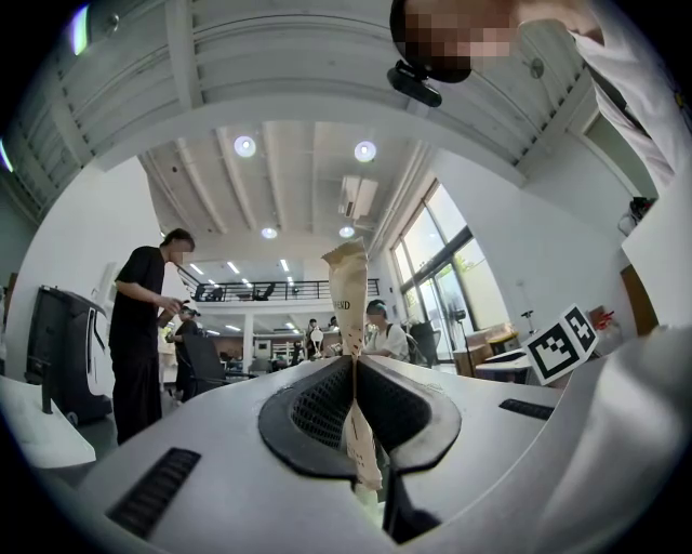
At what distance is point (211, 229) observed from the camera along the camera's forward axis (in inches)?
212.44

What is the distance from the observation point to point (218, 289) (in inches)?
219.72

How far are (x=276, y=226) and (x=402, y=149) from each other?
17.438 feet

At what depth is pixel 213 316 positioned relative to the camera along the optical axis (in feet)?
16.530

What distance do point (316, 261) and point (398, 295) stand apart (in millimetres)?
3358

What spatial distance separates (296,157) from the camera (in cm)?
402.9

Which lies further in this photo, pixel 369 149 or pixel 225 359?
pixel 225 359

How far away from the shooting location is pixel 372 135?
3514mm

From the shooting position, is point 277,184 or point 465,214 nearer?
point 465,214

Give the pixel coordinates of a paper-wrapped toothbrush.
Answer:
(349, 292)

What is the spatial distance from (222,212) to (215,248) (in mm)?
1487

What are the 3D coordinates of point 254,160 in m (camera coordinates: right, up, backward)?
(-2.791, 3.435, -3.824)

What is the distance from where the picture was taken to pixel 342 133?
346.9 cm

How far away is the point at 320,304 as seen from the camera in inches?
225.58

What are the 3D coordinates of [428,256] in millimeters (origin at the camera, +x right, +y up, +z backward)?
(2233, 560, -4313)

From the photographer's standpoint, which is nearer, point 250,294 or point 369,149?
point 369,149

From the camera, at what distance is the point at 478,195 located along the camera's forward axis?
2301 millimetres

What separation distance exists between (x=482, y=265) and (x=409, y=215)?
2.810 metres
